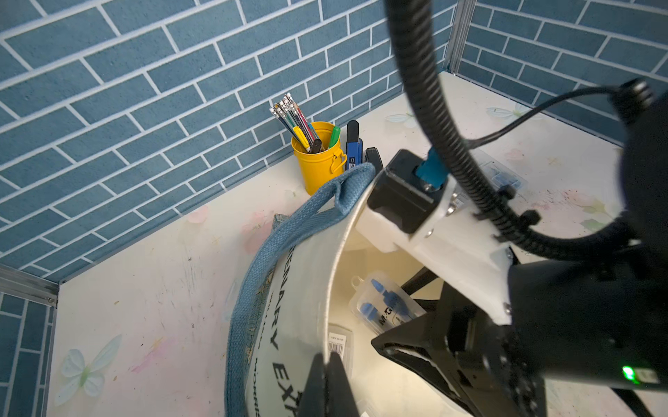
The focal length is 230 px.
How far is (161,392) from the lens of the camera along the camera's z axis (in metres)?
0.36

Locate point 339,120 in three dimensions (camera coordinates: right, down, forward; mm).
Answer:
(34, -267, 647)

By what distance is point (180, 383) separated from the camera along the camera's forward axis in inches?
14.24

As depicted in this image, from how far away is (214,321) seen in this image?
40.6 cm

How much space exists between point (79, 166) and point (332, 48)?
542 millimetres

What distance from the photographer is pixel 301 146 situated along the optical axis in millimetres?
463

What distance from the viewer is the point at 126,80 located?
386 mm

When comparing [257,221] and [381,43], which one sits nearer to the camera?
[257,221]

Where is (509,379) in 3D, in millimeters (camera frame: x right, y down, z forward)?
(82, 65, 104)

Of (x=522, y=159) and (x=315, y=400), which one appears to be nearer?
(x=315, y=400)

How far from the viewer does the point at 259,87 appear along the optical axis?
0.49 meters

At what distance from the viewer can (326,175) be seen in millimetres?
467

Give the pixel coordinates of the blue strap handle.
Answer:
[289, 234]

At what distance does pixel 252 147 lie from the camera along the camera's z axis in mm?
567

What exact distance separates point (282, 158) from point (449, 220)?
22.11 inches

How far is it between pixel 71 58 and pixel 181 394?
1.625 ft

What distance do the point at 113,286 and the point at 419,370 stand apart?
598mm

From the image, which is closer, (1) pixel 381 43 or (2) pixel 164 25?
(2) pixel 164 25
